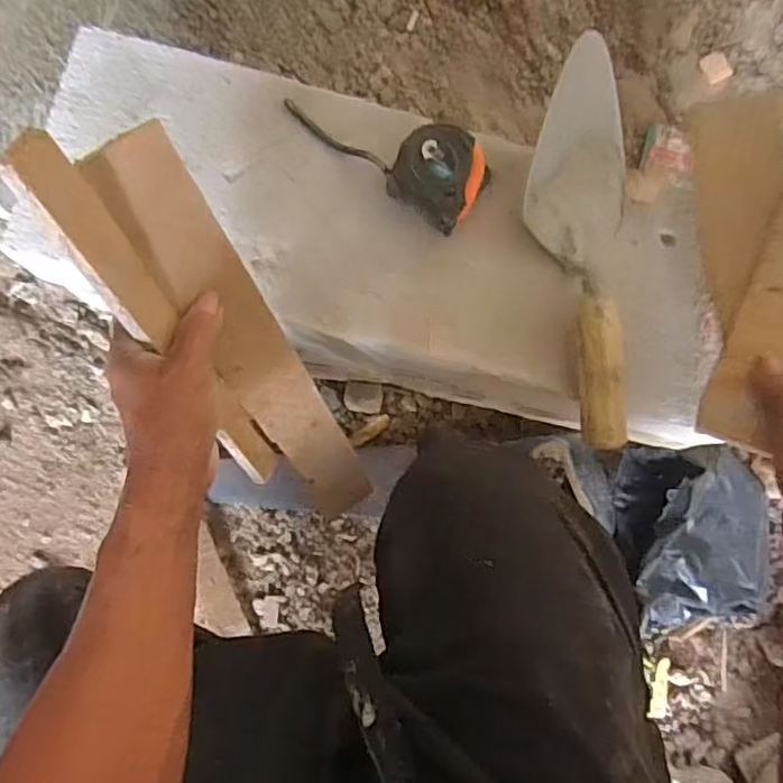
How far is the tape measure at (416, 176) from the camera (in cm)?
51.1
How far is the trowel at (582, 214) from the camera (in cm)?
50.3
